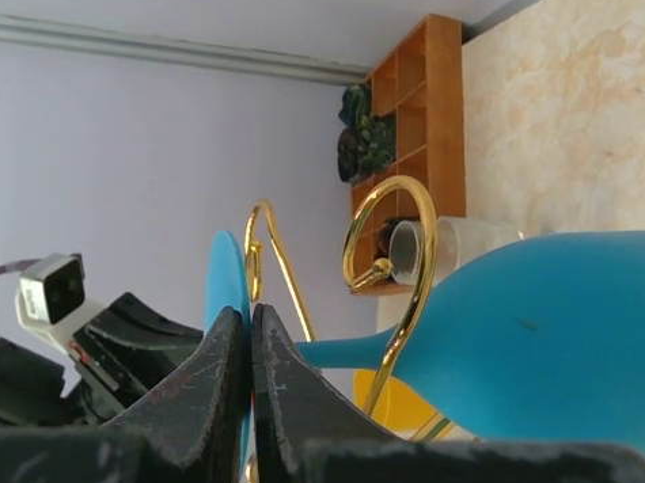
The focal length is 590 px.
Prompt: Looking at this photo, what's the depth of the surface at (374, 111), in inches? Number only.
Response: 35.6

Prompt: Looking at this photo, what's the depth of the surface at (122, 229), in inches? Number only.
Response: 34.6

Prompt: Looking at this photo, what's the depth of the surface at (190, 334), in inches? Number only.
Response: 16.6

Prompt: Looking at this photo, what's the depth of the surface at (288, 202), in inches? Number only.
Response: 37.9

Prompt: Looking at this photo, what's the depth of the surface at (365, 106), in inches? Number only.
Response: 36.4

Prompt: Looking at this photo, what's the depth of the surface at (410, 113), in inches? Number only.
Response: 32.0

